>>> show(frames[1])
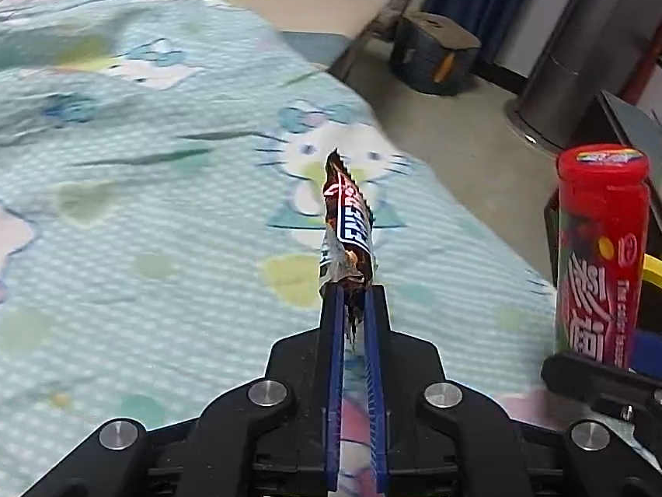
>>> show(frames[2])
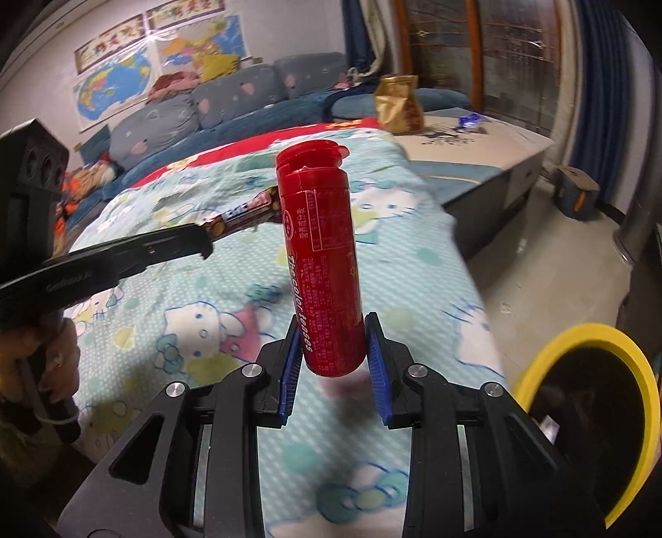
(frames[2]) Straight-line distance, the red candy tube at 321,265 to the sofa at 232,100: 2677 mm.
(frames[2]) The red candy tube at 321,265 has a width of 26 mm.
